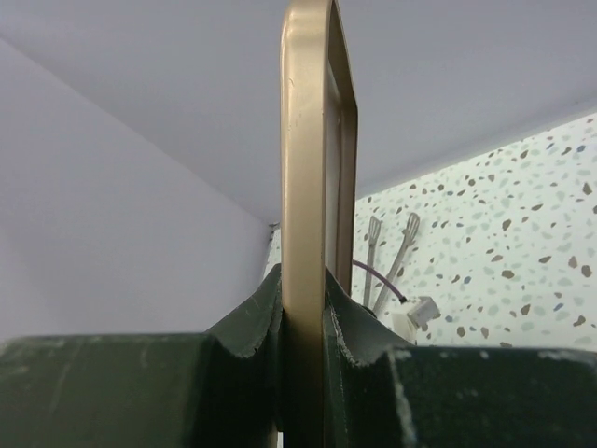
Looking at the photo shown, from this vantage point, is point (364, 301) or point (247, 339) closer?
point (247, 339)

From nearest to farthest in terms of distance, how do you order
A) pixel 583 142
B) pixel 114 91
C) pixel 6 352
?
1. pixel 6 352
2. pixel 583 142
3. pixel 114 91

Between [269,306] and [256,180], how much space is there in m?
1.023

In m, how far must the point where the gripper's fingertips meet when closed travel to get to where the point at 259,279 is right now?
1.085

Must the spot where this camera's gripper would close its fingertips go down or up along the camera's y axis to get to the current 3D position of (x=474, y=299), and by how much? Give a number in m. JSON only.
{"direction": "down", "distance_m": 0.107}

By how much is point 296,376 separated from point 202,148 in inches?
39.42

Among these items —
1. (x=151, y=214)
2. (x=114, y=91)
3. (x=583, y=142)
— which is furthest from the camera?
(x=151, y=214)

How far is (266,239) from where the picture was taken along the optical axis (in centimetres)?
128.2

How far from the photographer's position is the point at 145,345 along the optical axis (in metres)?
0.034

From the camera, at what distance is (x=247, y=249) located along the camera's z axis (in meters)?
1.206

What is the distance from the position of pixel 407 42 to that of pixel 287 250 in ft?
2.266

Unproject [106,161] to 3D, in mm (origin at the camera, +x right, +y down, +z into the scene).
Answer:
(-508, -173, 929)

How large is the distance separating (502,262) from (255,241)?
786 mm

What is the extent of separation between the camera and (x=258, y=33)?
699mm

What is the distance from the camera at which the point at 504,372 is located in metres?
0.032

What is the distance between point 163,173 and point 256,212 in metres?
0.328

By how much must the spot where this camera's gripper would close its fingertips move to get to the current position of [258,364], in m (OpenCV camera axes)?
(-0.007, 0.006, -0.086)

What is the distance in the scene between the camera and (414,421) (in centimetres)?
3.0

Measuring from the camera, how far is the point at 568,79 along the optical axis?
2.189 ft

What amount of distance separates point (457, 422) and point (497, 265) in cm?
71.7

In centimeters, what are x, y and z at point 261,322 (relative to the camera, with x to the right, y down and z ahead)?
(-1.1, 2.2, 8.7)

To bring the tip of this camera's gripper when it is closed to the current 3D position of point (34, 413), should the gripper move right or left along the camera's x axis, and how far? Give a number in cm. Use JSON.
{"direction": "left", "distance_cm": 2.1}

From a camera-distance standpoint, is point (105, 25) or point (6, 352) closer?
point (6, 352)

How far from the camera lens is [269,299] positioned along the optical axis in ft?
0.342

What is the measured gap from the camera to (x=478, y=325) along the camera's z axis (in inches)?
24.87

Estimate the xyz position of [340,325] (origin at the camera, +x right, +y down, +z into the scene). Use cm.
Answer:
(0.8, 2.2, 8.5)
